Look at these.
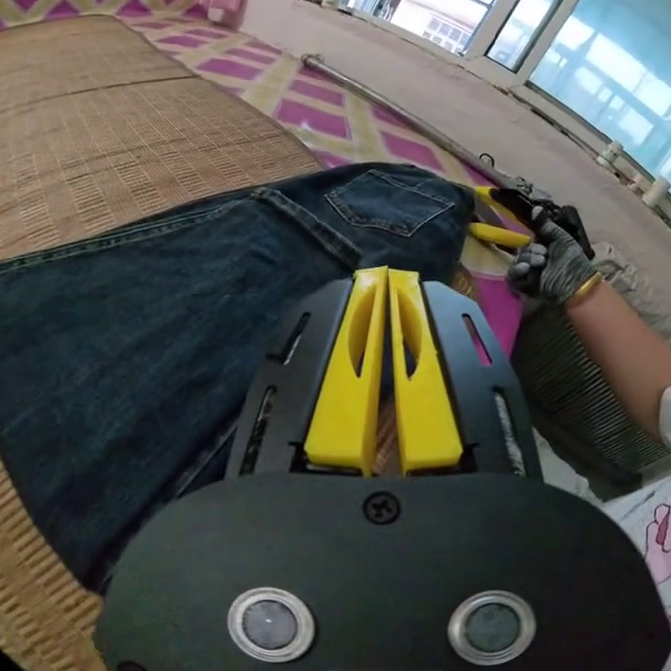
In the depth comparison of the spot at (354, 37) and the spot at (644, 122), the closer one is the spot at (644, 122).
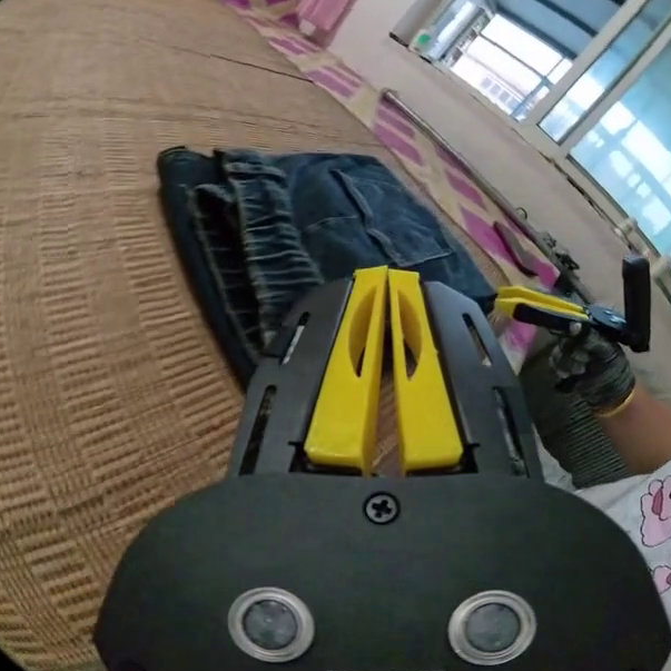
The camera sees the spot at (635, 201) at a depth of ninety-seven centimetres.
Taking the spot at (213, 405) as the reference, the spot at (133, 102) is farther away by eleven centimetres.
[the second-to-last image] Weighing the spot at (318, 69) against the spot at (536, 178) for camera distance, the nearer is the spot at (536, 178).
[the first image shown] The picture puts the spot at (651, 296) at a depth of eighty-seven centimetres.
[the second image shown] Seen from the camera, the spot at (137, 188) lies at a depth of thirty-three centimetres.
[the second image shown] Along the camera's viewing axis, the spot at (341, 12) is one hundred thirty-eight centimetres out.
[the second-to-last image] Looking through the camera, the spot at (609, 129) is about seventy-seven centimetres away.
